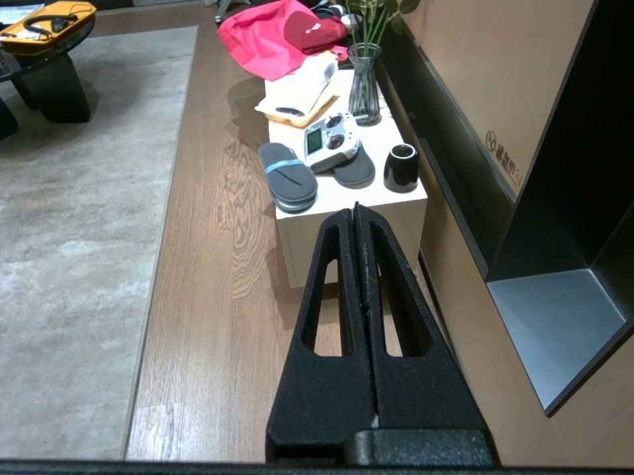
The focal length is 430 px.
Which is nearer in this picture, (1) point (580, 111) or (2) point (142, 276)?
(1) point (580, 111)

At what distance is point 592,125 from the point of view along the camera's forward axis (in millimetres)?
684

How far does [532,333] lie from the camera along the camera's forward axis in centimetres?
84.7

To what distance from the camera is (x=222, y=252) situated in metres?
1.496

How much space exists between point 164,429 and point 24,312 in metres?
0.675

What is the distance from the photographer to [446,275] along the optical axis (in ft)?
3.827

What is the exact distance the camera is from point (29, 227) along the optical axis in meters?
1.636

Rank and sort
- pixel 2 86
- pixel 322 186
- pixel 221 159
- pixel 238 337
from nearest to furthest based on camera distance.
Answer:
pixel 322 186 → pixel 238 337 → pixel 221 159 → pixel 2 86

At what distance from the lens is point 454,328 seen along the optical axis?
3.778ft

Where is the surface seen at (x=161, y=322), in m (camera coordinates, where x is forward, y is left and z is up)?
(1.320, 0.493, -0.265)

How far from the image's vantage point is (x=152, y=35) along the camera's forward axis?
277.5cm

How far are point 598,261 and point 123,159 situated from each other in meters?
1.825

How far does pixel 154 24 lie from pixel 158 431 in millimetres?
2773

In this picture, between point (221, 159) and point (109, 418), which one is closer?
point (109, 418)

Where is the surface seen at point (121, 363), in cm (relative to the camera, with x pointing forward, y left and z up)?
(123.0, 57.9, -36.7)

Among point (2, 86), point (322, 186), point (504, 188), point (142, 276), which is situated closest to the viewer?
point (504, 188)

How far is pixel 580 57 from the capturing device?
1.913 feet

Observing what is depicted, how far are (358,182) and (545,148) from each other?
47.7 cm

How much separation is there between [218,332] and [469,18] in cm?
104.5

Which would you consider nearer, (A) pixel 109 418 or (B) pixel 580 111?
(B) pixel 580 111

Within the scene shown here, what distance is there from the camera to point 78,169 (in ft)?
6.111

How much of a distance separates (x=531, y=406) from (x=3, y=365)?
4.654ft

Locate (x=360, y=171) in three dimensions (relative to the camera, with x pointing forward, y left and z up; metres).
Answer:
(1.094, -0.107, 0.174)
